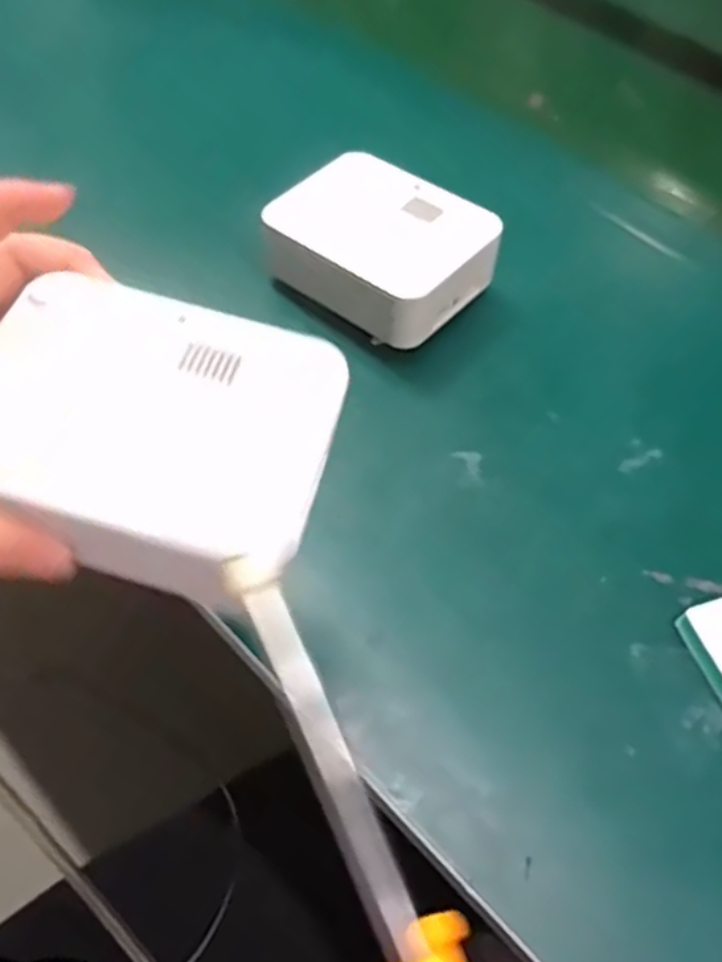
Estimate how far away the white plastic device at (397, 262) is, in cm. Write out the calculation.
Edge pixels: (289, 188), (469, 304)
Actual size ≈ 13.7 cm
Size in the image = √((469 − 289)² + (304 − 188)²) = 214 px
Focal length ≈ 820 px
Depth = focal length × actual size ÷ size in the image = 820 × 13.7 ÷ 214 = 52.5 cm
